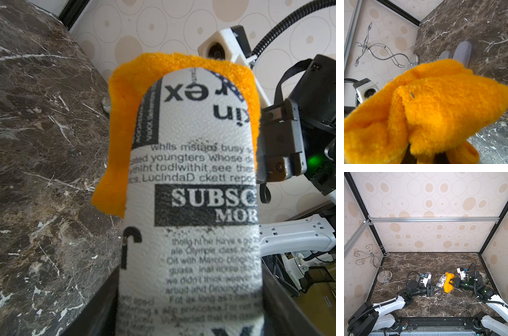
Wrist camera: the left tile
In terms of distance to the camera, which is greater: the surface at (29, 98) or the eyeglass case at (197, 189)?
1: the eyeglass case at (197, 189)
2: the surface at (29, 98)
2
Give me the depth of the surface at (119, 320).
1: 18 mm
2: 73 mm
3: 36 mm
2
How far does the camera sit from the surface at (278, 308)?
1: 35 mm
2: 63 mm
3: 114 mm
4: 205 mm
2
